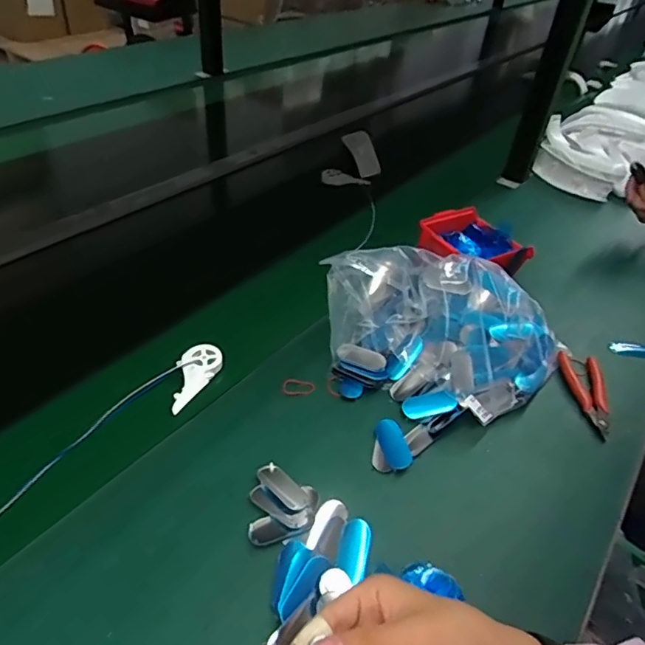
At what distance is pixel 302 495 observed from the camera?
18.48 inches

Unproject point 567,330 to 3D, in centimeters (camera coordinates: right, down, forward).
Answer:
(32.5, 1.0, 67.7)

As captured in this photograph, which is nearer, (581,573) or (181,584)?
(181,584)

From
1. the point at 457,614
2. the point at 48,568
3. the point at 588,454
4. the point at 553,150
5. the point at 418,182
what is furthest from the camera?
the point at 418,182

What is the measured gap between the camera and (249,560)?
0.425m

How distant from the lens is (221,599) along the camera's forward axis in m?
0.405

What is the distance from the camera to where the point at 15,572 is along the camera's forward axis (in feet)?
1.224

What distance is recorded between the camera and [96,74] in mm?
2324

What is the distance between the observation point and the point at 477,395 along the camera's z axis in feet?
1.819

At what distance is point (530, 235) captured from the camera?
101.8 cm

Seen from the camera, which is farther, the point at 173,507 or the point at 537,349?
the point at 537,349

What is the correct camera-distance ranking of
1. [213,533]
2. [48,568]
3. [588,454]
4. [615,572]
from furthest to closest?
[615,572] → [588,454] → [213,533] → [48,568]

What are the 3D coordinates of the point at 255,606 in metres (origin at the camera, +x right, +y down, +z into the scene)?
(-0.053, 0.224, 0.404)

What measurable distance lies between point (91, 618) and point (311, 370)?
1.002 feet

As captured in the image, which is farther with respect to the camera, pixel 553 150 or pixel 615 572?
pixel 553 150

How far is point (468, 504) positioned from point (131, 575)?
317 millimetres

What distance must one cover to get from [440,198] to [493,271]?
582 millimetres

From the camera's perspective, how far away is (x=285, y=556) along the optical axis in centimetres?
42.6

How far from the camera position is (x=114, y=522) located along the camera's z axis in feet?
1.376

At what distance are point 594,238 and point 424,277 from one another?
56.2cm

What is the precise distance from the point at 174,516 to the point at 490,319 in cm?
39.3

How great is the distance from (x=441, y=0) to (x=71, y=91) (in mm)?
1832

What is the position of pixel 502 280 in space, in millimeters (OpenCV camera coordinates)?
(204, -48, 582)
